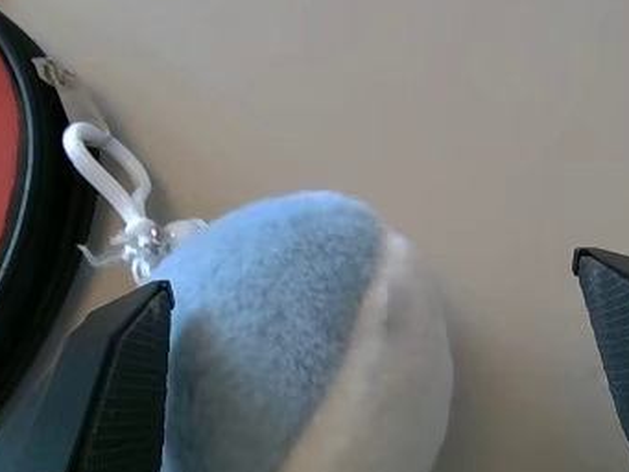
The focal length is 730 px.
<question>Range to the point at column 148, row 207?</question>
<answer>0.217 m</answer>
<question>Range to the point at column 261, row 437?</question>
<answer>0.119 m</answer>
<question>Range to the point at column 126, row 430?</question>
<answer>0.097 m</answer>
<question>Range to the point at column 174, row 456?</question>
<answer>0.122 m</answer>
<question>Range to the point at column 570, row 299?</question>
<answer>0.213 m</answer>
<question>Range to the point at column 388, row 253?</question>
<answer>0.138 m</answer>
